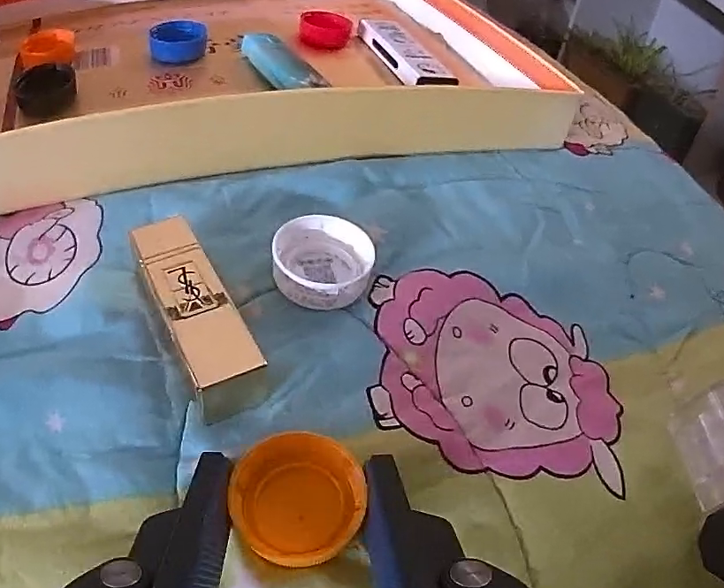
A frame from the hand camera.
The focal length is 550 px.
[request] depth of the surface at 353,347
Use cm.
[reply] roughly 15.4 centimeters
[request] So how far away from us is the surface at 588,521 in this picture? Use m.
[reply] roughly 0.129 meters
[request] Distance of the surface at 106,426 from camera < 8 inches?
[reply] yes
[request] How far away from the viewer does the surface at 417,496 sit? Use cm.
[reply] roughly 12.7 centimeters
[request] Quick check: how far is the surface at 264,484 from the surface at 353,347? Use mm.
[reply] roughly 52 millimeters
